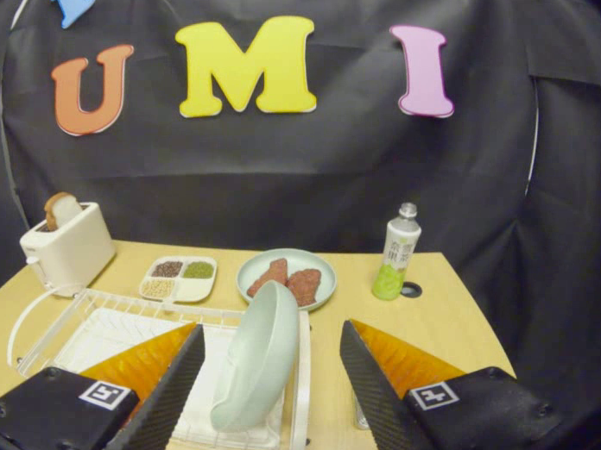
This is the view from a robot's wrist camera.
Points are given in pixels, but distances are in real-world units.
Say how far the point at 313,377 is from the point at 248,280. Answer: 27.4 centimetres.
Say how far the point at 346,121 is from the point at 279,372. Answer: 61.6 centimetres.
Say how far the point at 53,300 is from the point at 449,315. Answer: 81.2 centimetres.
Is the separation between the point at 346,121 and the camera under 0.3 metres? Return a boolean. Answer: False
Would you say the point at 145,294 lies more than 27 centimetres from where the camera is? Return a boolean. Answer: True
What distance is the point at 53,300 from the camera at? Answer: 39.4 centimetres.
